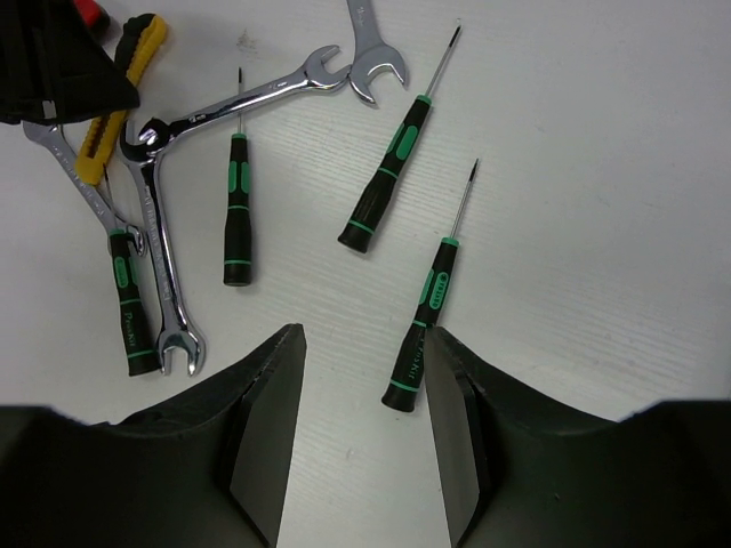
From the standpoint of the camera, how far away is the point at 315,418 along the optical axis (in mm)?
266

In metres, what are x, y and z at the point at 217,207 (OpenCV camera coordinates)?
(-0.094, -0.043, 0.294)

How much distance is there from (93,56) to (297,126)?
12.9 cm

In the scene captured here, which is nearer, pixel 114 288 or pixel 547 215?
pixel 547 215

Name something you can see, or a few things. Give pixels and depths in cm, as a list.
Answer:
- black-and-green screwdriver (428, 303): 24.4 cm

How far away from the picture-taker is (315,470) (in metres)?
0.263

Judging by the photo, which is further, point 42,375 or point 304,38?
point 42,375

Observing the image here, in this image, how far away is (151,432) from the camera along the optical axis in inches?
2.41

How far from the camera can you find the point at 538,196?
0.806 ft

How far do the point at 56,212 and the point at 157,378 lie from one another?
0.489ft

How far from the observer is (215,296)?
0.289 meters

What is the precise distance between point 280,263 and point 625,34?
0.765 ft

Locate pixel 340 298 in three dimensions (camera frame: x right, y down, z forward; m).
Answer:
(-0.012, 0.016, 0.268)

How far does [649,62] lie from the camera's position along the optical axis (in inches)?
9.36

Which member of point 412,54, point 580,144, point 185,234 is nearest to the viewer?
point 580,144

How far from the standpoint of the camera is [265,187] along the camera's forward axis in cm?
28.7

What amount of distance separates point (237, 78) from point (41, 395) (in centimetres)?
26.2

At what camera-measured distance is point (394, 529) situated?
24.9 cm
